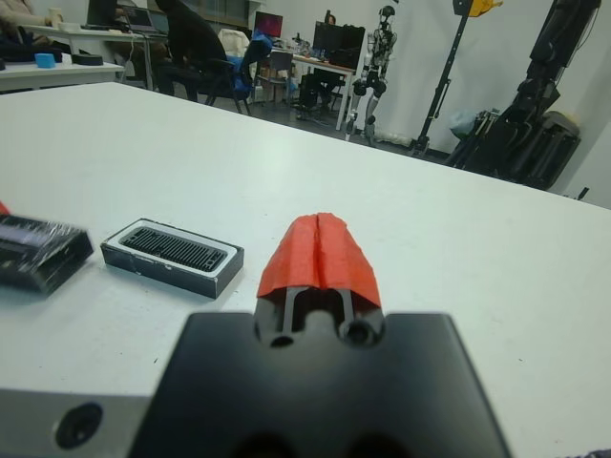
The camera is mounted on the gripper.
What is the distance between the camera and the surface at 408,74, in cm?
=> 296.7
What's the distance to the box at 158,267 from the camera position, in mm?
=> 229
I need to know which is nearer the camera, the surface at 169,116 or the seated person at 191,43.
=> surface at 169,116
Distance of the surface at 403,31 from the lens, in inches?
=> 109.9
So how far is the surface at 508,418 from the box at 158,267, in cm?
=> 27.8
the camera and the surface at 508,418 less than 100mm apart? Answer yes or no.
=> No
